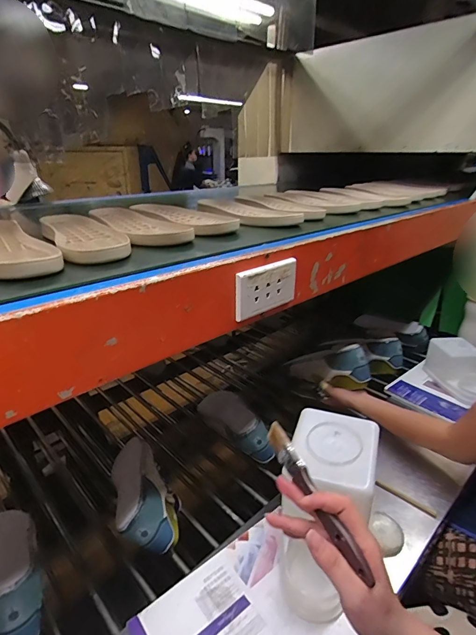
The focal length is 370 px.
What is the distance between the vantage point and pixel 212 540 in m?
0.686

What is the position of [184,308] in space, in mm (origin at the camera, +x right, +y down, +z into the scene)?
(-66, -11, 461)

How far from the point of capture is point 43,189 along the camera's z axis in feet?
3.444

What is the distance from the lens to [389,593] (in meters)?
0.334

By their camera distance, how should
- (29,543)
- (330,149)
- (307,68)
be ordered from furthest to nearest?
(330,149)
(307,68)
(29,543)

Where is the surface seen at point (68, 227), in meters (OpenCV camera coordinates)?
(-0.291, -0.153, 0.640)

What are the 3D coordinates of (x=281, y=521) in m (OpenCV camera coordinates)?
(0.046, 0.218, 0.400)

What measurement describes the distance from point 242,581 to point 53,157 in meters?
1.055

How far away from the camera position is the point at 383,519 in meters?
0.656

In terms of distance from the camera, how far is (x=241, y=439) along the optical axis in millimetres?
803

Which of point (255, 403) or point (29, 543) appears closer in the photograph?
point (29, 543)

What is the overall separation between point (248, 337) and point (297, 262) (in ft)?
2.838

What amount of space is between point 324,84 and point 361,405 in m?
1.138

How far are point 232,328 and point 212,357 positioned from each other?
91.9 cm

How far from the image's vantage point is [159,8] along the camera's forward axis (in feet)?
1.095

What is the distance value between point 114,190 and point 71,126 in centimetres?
160.7

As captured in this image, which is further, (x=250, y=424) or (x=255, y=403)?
(x=255, y=403)

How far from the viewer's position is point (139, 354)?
43.1cm

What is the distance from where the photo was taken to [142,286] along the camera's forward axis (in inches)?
16.06

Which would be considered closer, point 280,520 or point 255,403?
point 280,520

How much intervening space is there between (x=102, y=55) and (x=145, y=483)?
119.0 centimetres

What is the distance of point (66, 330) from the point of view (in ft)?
1.190

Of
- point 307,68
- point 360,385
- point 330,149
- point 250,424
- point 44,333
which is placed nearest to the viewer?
point 44,333
